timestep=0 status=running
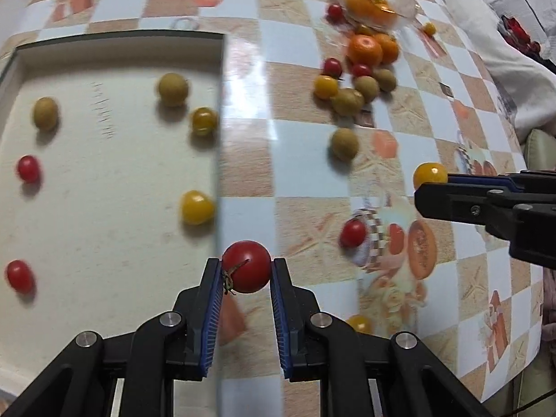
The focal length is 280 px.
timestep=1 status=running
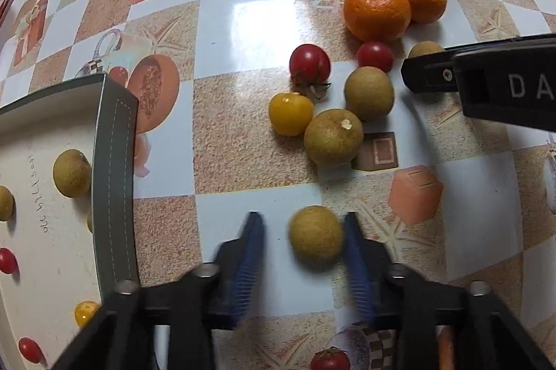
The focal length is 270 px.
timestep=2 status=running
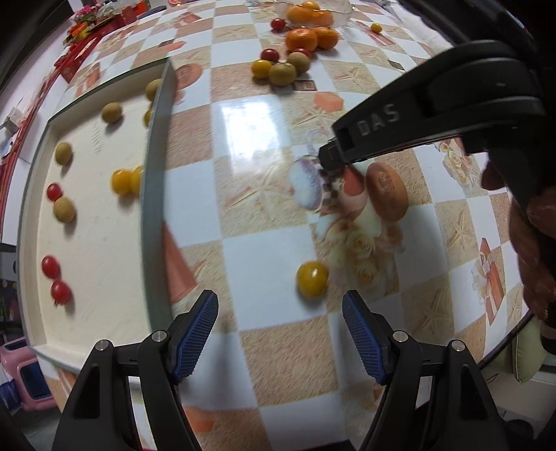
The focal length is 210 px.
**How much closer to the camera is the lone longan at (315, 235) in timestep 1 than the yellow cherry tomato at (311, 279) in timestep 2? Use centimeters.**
2.5 cm.

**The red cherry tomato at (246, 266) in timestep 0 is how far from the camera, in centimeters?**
11.2 cm.

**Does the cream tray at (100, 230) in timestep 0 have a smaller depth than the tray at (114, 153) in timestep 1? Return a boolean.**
False

